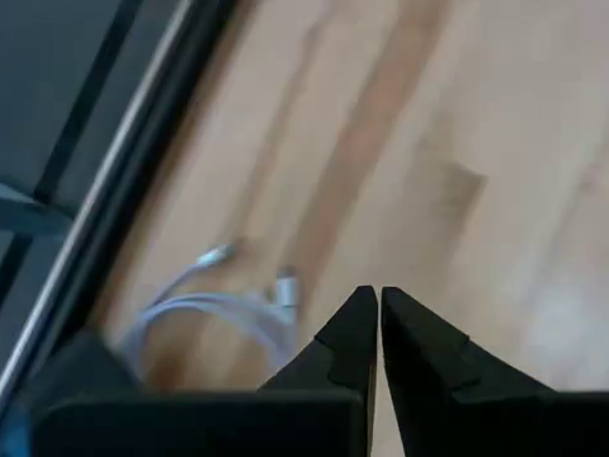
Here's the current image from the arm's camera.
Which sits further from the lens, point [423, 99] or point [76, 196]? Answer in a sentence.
Point [76, 196] is farther.

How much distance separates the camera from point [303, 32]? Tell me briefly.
Roughly 11 in from the viewpoint.

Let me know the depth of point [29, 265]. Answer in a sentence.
The camera is 44 in from point [29, 265].

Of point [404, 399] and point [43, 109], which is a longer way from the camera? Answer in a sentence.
Point [43, 109] is further away.

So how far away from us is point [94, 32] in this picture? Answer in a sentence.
Point [94, 32] sits about 47 in away.

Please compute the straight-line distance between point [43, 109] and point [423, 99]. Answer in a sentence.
My estimate is 51 in.

